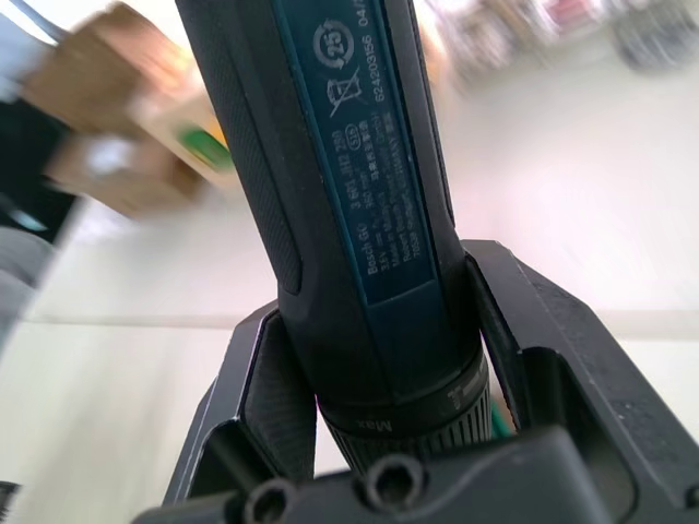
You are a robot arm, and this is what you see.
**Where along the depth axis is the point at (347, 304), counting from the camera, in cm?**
Approximately 6.6 cm.

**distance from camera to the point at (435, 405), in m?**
The point at (435, 405) sits about 0.075 m away.

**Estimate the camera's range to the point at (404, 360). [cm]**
I'd say 7.0 cm.

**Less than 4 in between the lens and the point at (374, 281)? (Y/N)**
Y

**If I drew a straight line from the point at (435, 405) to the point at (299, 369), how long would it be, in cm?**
I'd say 2.5 cm.

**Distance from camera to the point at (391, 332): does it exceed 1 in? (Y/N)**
Y

